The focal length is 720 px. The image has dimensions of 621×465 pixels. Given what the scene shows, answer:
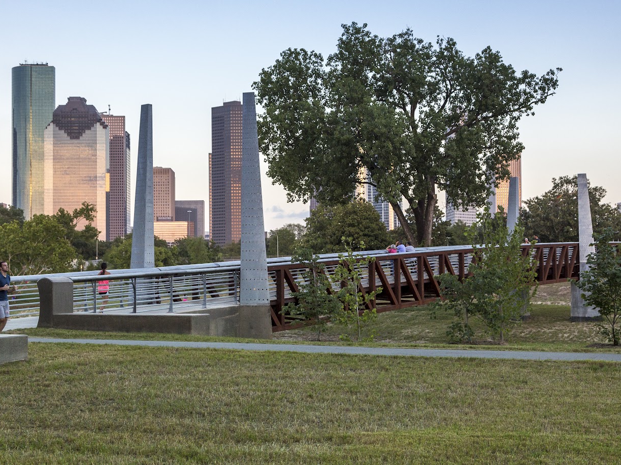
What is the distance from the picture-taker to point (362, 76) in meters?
42.2

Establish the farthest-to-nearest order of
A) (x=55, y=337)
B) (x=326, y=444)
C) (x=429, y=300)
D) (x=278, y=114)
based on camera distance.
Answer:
1. (x=278, y=114)
2. (x=429, y=300)
3. (x=55, y=337)
4. (x=326, y=444)

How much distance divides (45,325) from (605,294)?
1595 centimetres

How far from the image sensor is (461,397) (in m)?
9.20

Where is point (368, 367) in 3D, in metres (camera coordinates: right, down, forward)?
(0.94, 2.19, 11.73)

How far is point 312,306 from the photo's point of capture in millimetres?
23469

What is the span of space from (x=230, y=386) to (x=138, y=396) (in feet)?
4.28

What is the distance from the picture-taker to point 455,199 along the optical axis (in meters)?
42.5

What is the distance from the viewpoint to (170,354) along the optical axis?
12954 mm

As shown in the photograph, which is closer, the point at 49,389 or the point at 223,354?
the point at 49,389

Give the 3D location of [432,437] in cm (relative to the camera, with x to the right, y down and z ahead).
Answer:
(121, 203, 714)

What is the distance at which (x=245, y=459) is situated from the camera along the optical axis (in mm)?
6525

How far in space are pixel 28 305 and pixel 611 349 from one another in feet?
49.2

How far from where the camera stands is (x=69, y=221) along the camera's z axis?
247ft

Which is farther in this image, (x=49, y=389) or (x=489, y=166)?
(x=489, y=166)

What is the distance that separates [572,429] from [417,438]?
172 centimetres

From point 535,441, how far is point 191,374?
5607 millimetres

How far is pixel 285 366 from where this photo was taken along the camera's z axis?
11728mm

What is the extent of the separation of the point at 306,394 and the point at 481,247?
725 inches

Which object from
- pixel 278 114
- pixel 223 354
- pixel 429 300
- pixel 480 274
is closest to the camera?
pixel 223 354

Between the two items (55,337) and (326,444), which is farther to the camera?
(55,337)

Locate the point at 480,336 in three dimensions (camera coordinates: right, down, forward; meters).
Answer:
(7.94, 4.88, 33.76)

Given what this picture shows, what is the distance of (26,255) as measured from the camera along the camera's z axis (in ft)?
174
